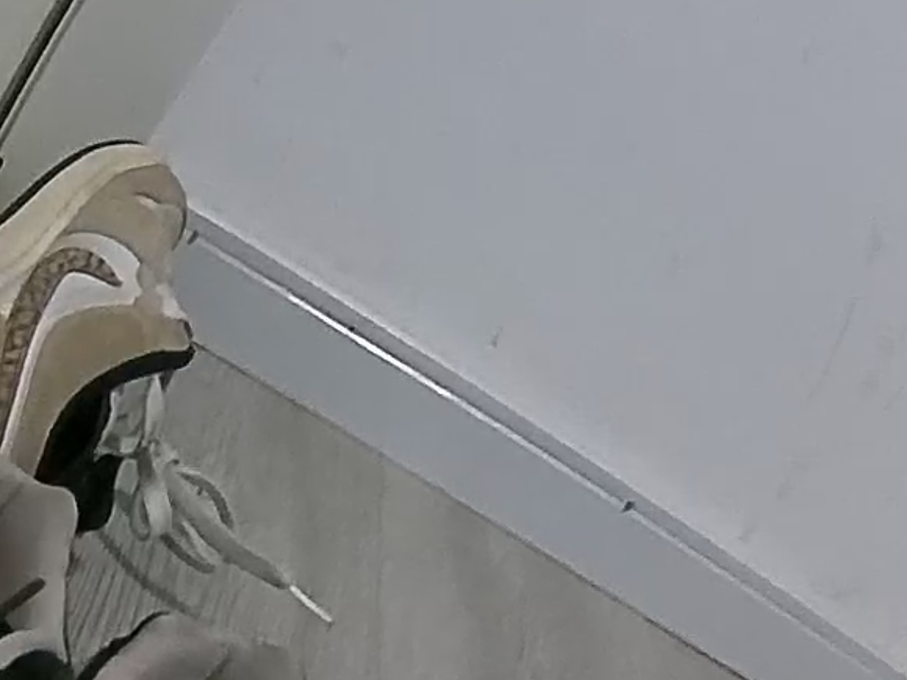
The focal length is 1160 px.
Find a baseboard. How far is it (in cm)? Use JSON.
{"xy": [285, 329], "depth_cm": 59.2}
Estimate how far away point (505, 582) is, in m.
0.608
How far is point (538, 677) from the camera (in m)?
0.550
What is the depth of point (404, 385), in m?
0.609
